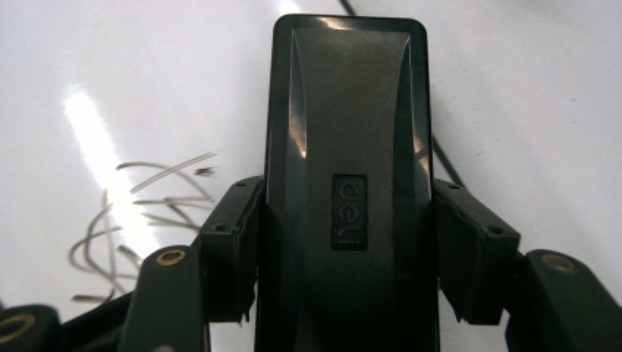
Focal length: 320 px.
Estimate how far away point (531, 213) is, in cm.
12.8
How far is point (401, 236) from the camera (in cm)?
7.6
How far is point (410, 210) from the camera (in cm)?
7.8
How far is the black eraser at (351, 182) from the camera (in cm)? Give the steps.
Actual size ≈ 4.1 cm
Endpoints: (266, 182), (430, 182)
Size in the image = 430 − 266 = 164 px
Distance from the camera = focal length × actual size ÷ size in the image = 320 × 4.1 ÷ 164 = 8.0 cm
